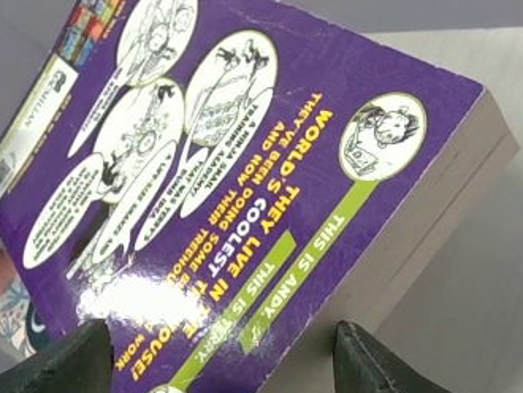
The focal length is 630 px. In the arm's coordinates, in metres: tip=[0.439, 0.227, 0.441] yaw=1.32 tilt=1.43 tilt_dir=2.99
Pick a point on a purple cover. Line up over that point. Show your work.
Purple cover: pixel (209, 148)
Going straight down, the gripper lands at: (236, 345)
Gap right in the picture: about -0.005 m
Gap up in the picture: about 0.062 m
Picture right, in the arm's axes = (cos(yaw), sin(yaw)) = (cos(1.32), sin(1.32)) = (0.248, 0.969)
Picture up, in the arm's axes = (-sin(yaw), cos(yaw)) = (-0.969, 0.248)
Move = gap right * picture right + gap up * picture up = -0.005 * (0.248, 0.969) + 0.062 * (-0.969, 0.248) = (-0.061, 0.011) m
Target = tip + move = (0.439, 0.227) + (-0.061, 0.011) = (0.378, 0.238) m
Length of the move = sqrt((-0.061)^2 + 0.011^2) = 0.062 m
Lined up to begin with (within 0.02 m)? 0.062 >= 0.02, so no
